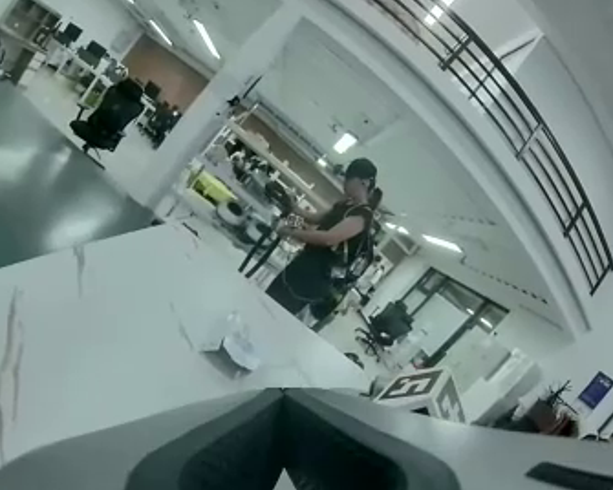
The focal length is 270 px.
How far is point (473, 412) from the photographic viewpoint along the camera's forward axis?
10.488ft

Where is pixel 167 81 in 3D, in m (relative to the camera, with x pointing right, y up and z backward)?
(-2.780, 3.425, -4.819)

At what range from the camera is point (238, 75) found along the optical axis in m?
2.17

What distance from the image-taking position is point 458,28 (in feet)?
7.98

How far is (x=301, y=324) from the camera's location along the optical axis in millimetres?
727

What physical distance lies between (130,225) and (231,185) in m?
0.99

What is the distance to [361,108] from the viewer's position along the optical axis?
3.51m

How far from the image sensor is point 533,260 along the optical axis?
2.76 metres

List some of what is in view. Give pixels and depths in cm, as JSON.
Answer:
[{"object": "packet", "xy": [231, 339], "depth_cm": 36.7}]

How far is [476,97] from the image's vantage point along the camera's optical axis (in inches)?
101.09

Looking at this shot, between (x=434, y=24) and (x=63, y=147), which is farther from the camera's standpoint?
(x=434, y=24)

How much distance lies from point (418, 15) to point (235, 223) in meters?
2.92

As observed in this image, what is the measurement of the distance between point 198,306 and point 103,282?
163 mm

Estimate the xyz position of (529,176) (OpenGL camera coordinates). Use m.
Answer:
(2.589, 0.805, -2.751)

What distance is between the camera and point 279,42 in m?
2.19

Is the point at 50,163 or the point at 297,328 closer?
the point at 297,328

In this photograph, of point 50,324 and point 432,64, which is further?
point 432,64

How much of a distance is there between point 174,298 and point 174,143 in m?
2.27
